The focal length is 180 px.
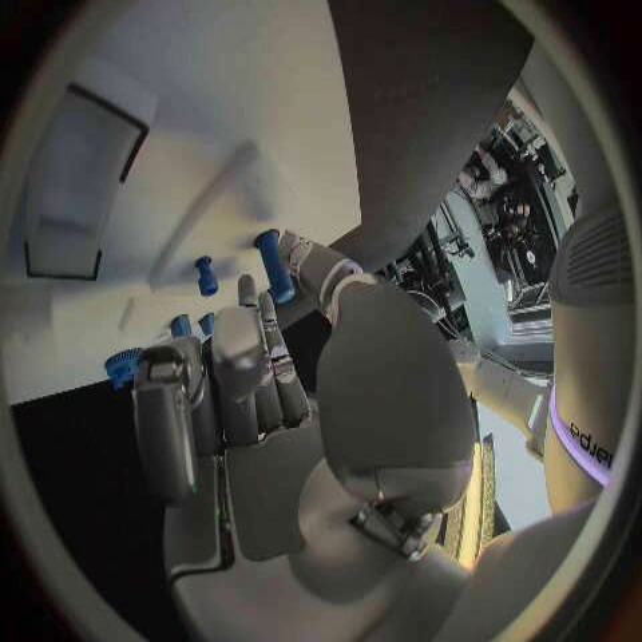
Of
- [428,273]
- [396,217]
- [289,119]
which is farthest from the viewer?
[428,273]

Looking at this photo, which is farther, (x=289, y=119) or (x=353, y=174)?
(x=353, y=174)

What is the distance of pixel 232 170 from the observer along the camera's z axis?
2.92 inches

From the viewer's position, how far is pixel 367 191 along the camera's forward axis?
0.159 meters

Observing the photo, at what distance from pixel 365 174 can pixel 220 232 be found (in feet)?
0.404

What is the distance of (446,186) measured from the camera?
221 millimetres

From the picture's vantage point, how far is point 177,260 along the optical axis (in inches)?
3.81

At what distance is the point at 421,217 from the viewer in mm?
313

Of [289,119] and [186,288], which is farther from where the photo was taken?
[186,288]

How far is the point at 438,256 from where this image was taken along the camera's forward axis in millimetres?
523

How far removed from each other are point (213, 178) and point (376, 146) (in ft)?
0.373

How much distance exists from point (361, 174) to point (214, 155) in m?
0.116

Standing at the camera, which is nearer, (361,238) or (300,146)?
(300,146)

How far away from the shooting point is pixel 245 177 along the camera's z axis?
8.2 cm

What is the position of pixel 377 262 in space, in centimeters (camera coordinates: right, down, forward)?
(17.8, -13.3, 49.8)

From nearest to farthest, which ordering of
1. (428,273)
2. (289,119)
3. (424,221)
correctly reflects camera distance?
1. (289,119)
2. (424,221)
3. (428,273)

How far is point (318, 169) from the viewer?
106 millimetres

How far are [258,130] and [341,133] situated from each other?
5.2 centimetres

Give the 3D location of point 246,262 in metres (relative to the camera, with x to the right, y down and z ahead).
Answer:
(-0.063, -0.041, 0.152)

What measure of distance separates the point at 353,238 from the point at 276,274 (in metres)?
0.170

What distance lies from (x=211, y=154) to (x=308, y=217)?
9.8cm

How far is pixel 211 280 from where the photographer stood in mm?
111

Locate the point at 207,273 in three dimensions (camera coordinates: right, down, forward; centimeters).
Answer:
(-7.6, -2.6, 11.0)
